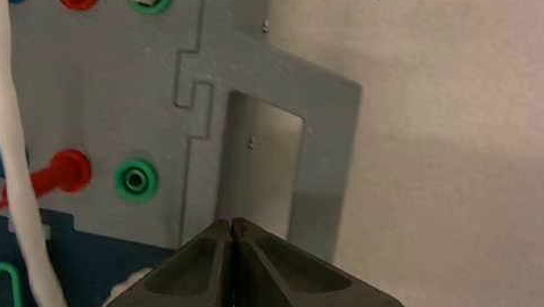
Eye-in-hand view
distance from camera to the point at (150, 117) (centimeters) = 14.3
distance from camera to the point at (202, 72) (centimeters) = 13.9
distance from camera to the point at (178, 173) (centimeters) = 14.6
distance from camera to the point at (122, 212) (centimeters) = 15.0
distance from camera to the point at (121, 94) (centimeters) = 14.3
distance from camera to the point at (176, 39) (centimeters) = 13.8
